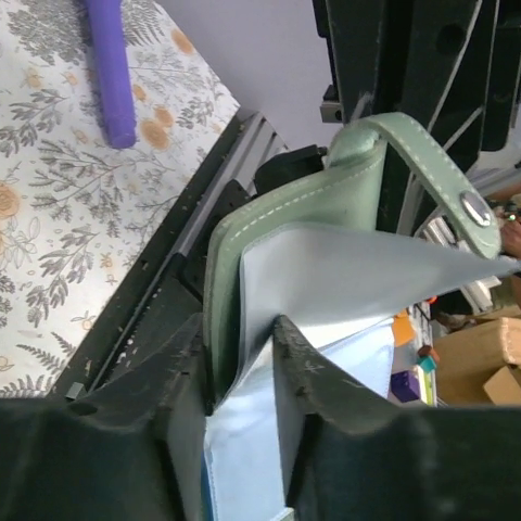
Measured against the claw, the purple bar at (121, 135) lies left.
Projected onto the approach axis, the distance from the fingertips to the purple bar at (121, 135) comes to 12.4 in.
